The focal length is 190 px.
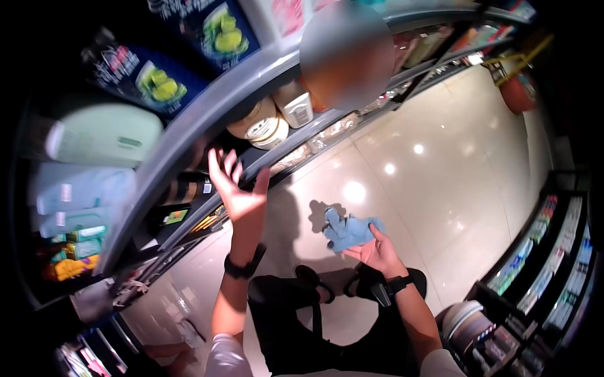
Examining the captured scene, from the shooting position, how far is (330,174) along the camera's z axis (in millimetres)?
1890

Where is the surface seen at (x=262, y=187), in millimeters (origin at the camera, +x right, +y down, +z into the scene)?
(-73, -24, 303)

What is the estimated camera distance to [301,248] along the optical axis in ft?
3.290

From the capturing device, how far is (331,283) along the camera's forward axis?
1.005 meters

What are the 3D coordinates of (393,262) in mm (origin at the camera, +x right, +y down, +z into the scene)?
(219, 155, 447)

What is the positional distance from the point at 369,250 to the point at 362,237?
1.78 inches

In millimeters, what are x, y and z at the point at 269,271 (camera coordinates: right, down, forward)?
(-214, 386, 1018)

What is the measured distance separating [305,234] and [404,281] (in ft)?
2.089

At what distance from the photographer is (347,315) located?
0.921 metres

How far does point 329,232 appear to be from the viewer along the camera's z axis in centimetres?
59.2

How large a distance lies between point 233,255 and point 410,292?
0.408m

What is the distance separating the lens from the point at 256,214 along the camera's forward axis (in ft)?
1.001

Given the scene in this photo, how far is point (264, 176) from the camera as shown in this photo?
0.996 feet

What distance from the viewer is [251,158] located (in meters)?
0.491

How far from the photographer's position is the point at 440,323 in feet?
2.846

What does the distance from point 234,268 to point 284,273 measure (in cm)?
76.4

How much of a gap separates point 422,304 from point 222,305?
45.2 cm
